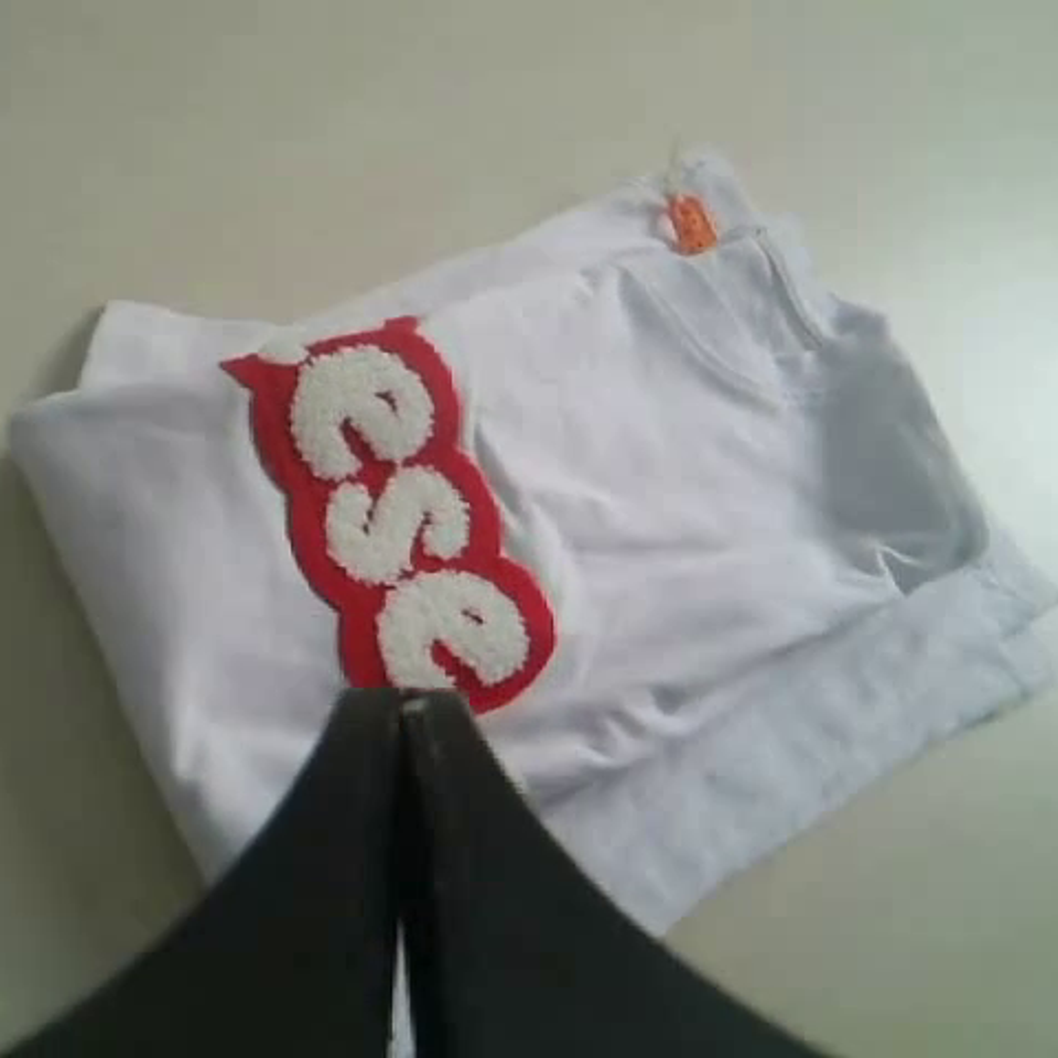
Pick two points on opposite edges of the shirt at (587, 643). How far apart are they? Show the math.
Real span ≈ 23.3 cm
Endpoints: (423, 274), (701, 899)
Span in the image = √((701 − 423)² + (899 − 274)²) = 684 px
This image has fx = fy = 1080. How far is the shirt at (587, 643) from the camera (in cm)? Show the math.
Depth = focal length × real span ÷ span in the image = 1080 × 23.3 ÷ 684 = 36.8 cm
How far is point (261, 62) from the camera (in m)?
0.44
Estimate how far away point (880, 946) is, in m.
0.35
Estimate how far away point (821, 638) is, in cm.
38.0
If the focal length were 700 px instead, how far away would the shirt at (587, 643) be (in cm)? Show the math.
Depth = focal length × real span ÷ span in the image = 700 × 23.3 ÷ 684 = 23.8 cm
